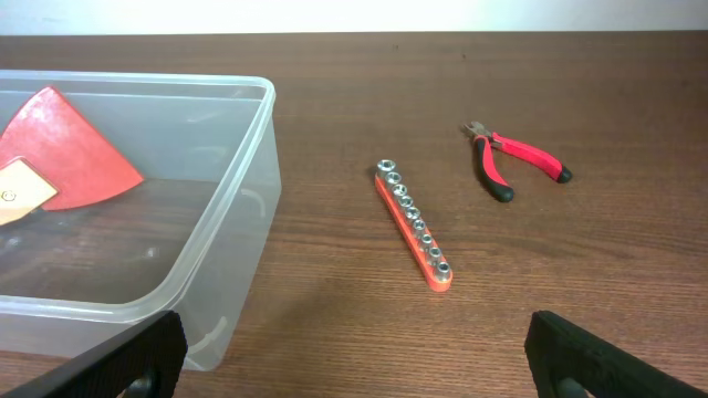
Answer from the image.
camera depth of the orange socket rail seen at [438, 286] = 24.4 cm
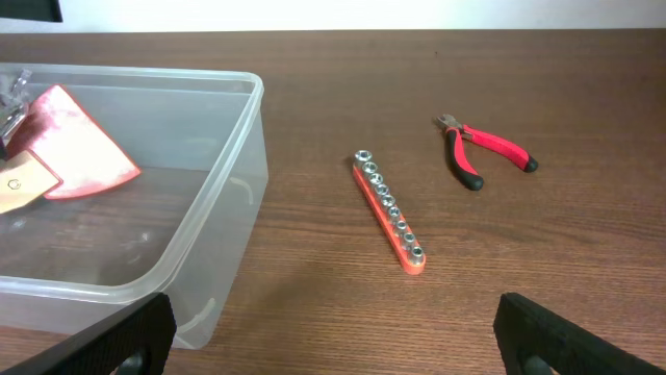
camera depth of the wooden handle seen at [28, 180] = 27.4 cm
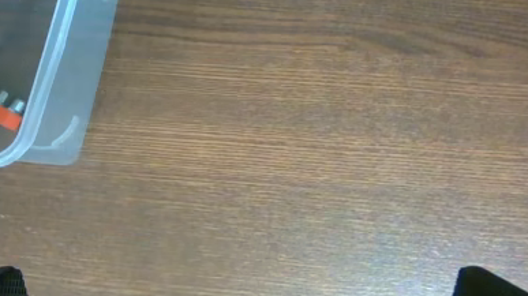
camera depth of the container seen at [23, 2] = 33.7 cm
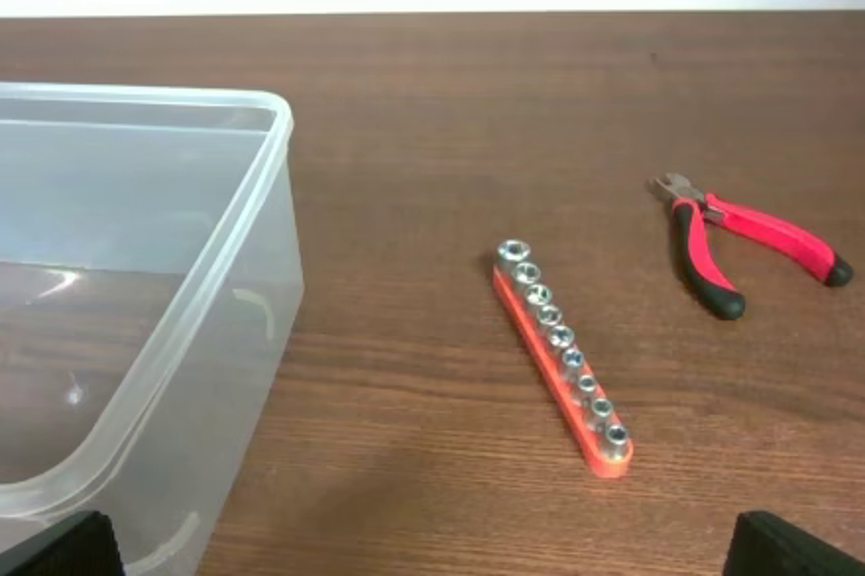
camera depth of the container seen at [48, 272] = 34.8 cm
